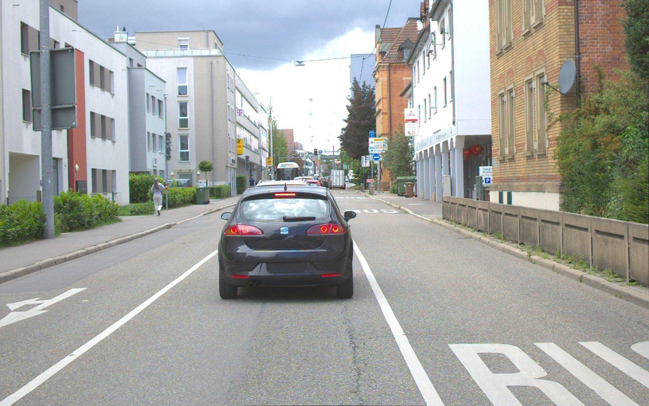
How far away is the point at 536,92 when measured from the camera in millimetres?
32292

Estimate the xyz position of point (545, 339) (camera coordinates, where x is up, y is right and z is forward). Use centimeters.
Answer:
(-136, 217, 1125)

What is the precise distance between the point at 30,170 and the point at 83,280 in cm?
3309

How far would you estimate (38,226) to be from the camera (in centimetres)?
2894

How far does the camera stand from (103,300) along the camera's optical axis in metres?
15.6

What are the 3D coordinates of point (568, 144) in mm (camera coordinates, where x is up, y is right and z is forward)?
(1273, 5792, 27214)

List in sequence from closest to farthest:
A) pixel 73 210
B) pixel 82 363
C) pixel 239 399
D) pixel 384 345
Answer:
pixel 239 399 → pixel 82 363 → pixel 384 345 → pixel 73 210

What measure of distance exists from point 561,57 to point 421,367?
20410mm

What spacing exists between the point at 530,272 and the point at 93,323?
824 centimetres

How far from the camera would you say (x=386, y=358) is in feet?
33.2

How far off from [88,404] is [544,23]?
24195 millimetres

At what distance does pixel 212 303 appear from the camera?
14499 millimetres

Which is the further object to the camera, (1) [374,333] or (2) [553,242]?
(2) [553,242]

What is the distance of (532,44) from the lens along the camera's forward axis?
32.7 meters

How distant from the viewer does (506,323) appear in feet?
40.8

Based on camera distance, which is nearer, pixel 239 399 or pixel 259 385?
pixel 239 399

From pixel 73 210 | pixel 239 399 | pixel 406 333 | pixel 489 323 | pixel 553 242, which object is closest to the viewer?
pixel 239 399

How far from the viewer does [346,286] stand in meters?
14.1

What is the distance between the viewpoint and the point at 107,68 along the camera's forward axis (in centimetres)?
6405

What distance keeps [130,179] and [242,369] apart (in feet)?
203

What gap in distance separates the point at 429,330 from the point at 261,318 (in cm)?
198

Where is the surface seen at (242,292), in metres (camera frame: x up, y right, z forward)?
(-1.14, -0.99, 14.29)
